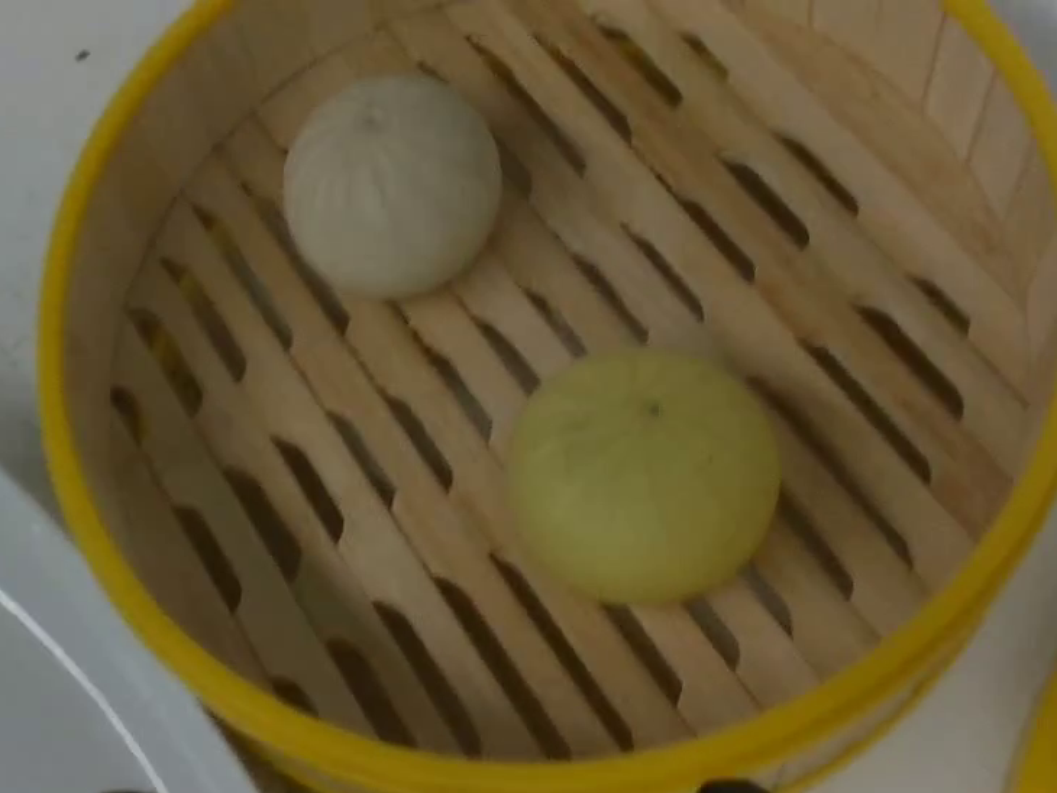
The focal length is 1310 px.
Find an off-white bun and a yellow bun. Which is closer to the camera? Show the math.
Off-white bun: at (393, 187), depth ≈ 30.1 cm
Yellow bun: at (640, 473), depth ≈ 26.3 cm
Comparison: 26.3 < 30.1
Closer: yellow bun
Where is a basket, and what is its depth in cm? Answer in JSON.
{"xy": [575, 767], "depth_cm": 23.6}
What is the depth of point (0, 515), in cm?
33.3
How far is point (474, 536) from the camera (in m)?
0.299
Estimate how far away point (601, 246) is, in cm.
32.1
